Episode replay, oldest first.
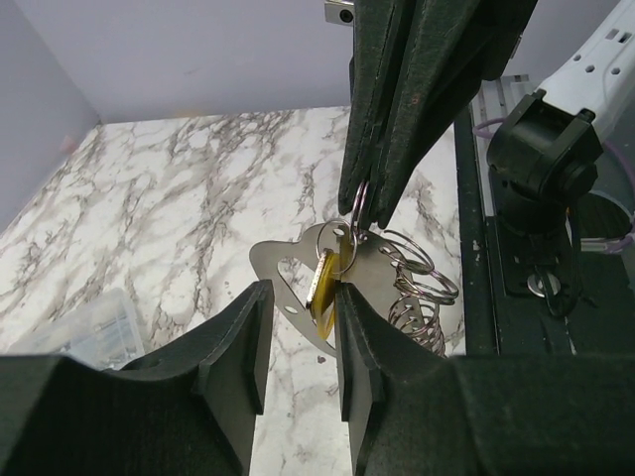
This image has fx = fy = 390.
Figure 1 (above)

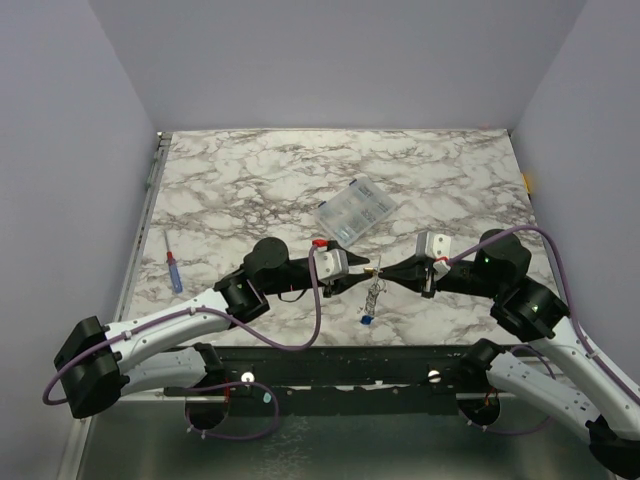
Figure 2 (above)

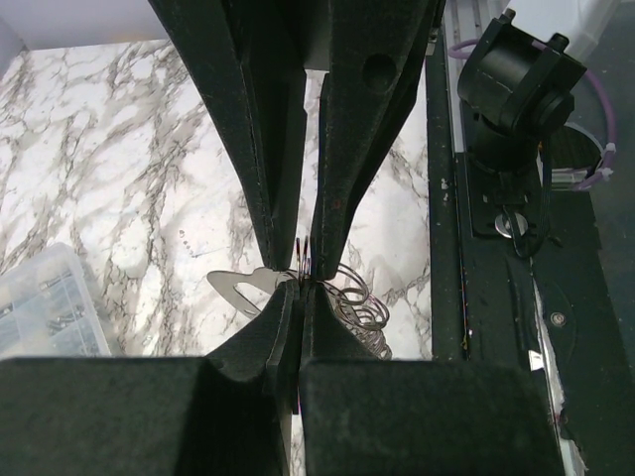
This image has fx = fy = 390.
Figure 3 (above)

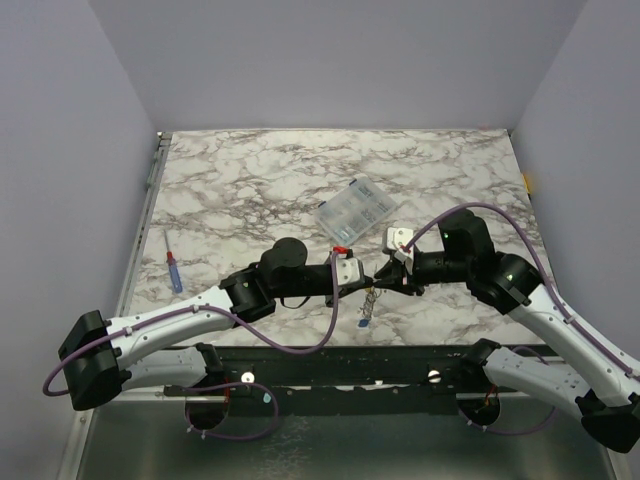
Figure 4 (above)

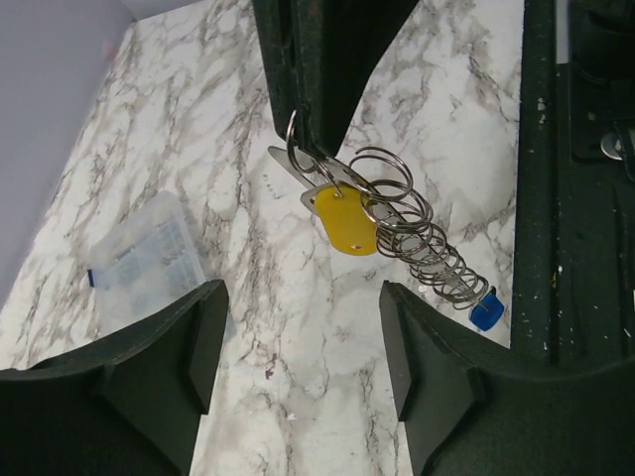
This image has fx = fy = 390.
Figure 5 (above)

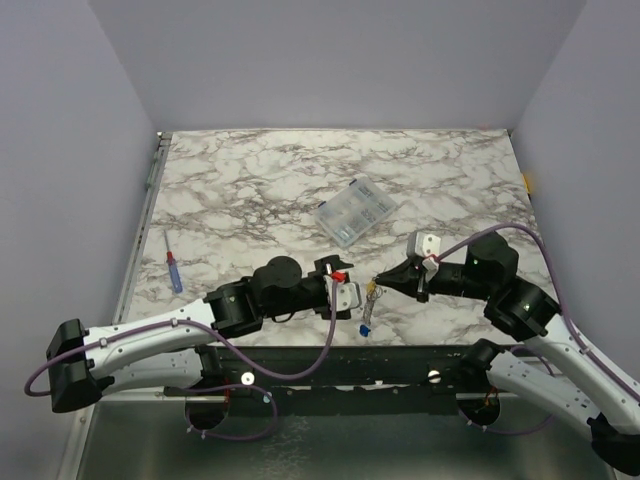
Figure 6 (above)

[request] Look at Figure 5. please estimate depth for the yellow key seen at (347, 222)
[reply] The depth is 144 mm.
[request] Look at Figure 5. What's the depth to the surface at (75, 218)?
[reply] Roughly 598 mm from the viewpoint.
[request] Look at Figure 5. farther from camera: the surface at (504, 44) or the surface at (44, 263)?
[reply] It would be the surface at (44, 263).
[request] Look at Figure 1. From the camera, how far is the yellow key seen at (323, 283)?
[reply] Looks like 137 mm.
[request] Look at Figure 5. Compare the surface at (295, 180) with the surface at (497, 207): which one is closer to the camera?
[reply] The surface at (497, 207) is the nearer one.
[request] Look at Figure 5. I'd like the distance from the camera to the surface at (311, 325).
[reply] I'd estimate 374 mm.
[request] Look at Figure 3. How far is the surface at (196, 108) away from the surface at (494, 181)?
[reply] roughly 399 mm
